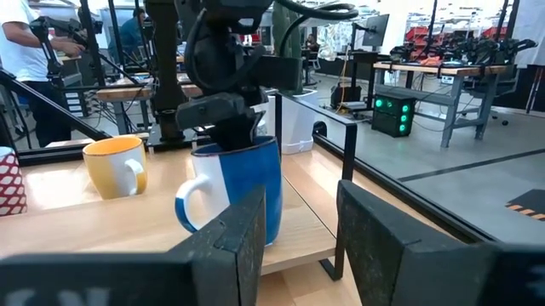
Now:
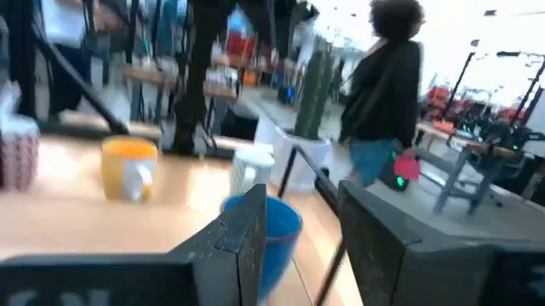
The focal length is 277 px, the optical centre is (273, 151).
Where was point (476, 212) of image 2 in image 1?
[484, 136]
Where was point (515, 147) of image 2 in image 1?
[506, 61]
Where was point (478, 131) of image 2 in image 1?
[466, 57]
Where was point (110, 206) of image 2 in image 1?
[107, 202]
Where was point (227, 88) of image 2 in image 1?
hidden
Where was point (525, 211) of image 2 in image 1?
[532, 122]
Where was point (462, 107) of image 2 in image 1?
[444, 39]
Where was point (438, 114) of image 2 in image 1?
[422, 52]
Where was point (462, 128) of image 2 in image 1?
[449, 60]
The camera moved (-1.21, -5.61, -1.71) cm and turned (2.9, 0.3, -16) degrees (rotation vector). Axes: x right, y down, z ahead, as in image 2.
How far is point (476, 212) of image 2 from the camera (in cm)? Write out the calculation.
In image 1: (484, 136)
Lens distortion: small
Corrected for the turn = (484, 136) rotated by (-2.9, -0.3, 16) degrees = (477, 208)
Shift in y = 208 - 212 = -4 px, too small to triangulate
Depth ≈ 410.7 cm
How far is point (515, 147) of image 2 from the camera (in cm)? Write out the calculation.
In image 1: (506, 61)
Lens distortion: small
Corrected for the turn = (506, 61) rotated by (-2.9, -0.3, 16) degrees = (515, 143)
Shift in y = 143 - 147 = -4 px, too small to triangulate
Depth ≈ 384.3 cm
